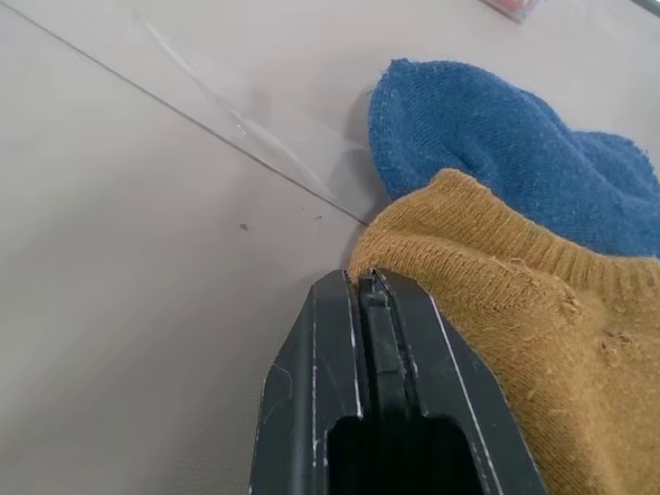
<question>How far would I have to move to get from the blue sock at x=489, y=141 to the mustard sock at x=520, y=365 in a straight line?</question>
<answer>Between the blue sock at x=489, y=141 and the mustard sock at x=520, y=365, the distance is 7.2cm.</answer>
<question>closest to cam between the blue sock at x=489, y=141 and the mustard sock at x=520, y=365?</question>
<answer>Of the blue sock at x=489, y=141 and the mustard sock at x=520, y=365, the camera is closer to the mustard sock.</answer>
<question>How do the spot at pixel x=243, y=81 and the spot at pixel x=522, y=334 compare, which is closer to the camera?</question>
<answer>Depth-wise, of the spot at pixel x=243, y=81 and the spot at pixel x=522, y=334, the nearer is the spot at pixel x=522, y=334.</answer>
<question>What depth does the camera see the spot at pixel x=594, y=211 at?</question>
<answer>The spot at pixel x=594, y=211 is at a depth of 13.0cm.</answer>
